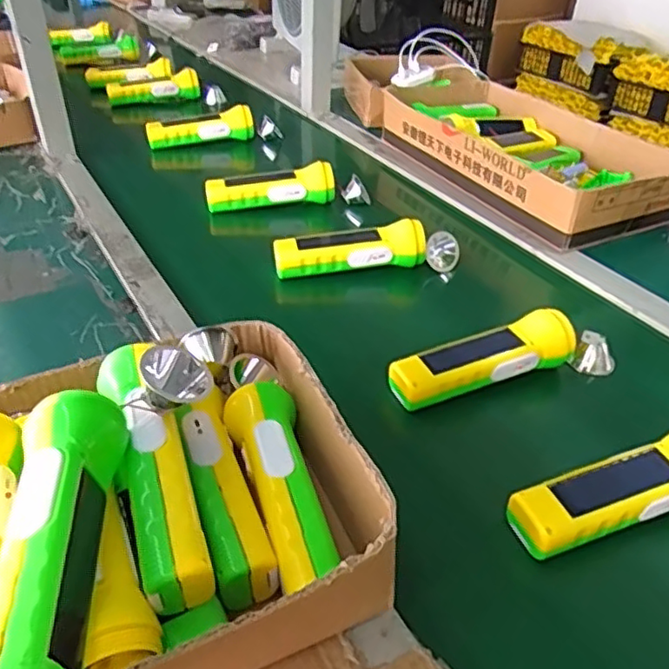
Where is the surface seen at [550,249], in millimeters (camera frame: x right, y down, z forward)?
(254, -100, 736)

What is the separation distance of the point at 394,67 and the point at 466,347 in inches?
28.86

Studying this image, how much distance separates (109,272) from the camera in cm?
67.7

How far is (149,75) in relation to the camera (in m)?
1.208

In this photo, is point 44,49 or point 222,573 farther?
point 44,49

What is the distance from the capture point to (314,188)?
808mm

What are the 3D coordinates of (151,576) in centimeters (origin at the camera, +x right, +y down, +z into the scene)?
(-8.9, 11.8, 30.5)

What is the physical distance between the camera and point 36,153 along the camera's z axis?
3.054ft

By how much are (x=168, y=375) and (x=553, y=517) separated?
25.9cm

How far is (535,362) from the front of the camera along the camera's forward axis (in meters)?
0.541

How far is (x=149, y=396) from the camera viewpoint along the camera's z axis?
0.368 meters

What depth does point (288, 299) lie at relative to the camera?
2.295ft

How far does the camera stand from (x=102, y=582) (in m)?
0.310

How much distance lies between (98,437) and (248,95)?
1475mm

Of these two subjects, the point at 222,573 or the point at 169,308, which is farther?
the point at 169,308

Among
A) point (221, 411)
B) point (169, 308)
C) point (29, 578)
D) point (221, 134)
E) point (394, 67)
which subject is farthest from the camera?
point (394, 67)

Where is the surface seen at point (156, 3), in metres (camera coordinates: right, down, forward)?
(-0.478, -0.889, 1.681)

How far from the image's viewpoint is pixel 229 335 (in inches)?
18.36

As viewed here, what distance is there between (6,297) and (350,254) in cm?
35.6

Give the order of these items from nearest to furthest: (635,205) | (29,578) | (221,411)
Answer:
(29,578) < (221,411) < (635,205)

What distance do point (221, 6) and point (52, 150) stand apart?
1176 mm

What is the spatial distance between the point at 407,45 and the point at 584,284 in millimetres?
578

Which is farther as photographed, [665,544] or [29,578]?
[665,544]
